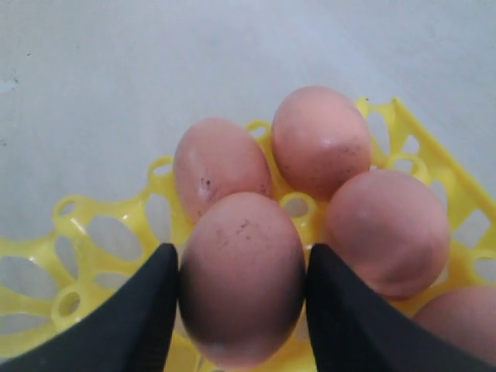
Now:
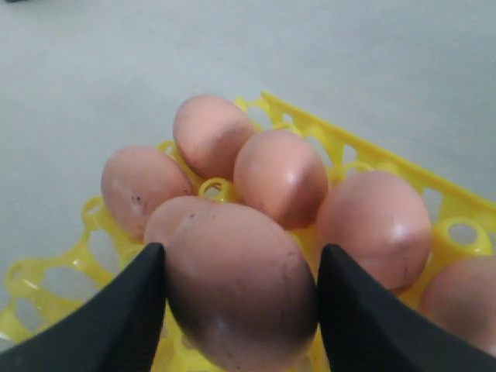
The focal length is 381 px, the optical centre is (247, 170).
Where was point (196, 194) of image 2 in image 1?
[275, 199]
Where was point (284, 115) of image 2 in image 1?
[409, 137]
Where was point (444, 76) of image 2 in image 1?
out of view
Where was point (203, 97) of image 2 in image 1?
[324, 91]
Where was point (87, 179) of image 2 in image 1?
[168, 121]
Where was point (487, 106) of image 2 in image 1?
out of view
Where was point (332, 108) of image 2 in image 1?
[469, 142]
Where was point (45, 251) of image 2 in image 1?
[106, 181]
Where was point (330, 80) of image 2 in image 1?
[479, 106]
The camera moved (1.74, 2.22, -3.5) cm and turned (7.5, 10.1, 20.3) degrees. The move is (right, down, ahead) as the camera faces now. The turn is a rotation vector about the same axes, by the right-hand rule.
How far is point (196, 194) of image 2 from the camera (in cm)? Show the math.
Same point in image 1: (275, 199)
Lens distortion: small
Without the rotation = (275, 199) rotated by (-7.5, -10.1, -20.3) degrees = (226, 249)
Shift in y = 249 − 194 = 55 px
Pixels from centre = 249 − 170 = 79 px
Depth = (focal length × move down − pixels from centre × move ahead) ÷ shift = (381 × 2.22 − 79 × (-3.5)) ÷ 55 = (845.82 − (-276.5)) ÷ 55 = 1122.32 ÷ 55 = 20.4 cm
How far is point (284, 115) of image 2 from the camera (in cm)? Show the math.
Same point in image 1: (409, 137)
Lens distortion: small
Without the rotation = (409, 137) rotated by (-7.5, -10.1, -20.3) degrees = (323, 147)
Shift in x = 323 − 284 = 39 px
Pixels from centre = 323 − 247 = 76 px
Depth = (focal length × move right − pixels from centre × move ahead) ÷ shift = (381 × 1.74 − 76 × (-3.5)) ÷ 39 = (662.94 − (-266)) ÷ 39 = 928.94 ÷ 39 = 23.8 cm
